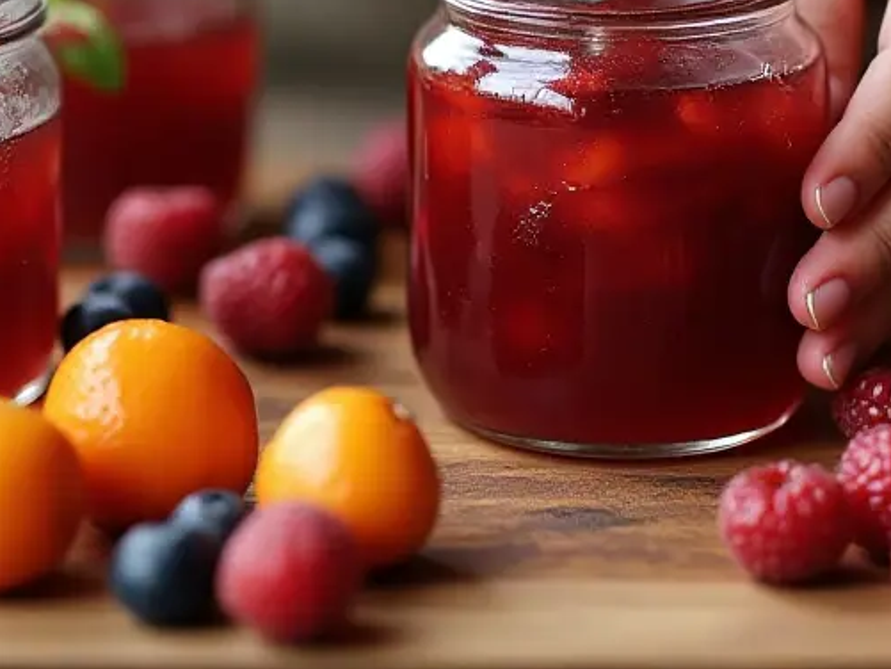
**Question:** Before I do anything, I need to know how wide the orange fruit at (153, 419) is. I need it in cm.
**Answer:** 3.8

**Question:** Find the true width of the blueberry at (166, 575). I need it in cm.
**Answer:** 1.7

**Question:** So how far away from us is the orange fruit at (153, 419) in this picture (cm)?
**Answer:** 65.2

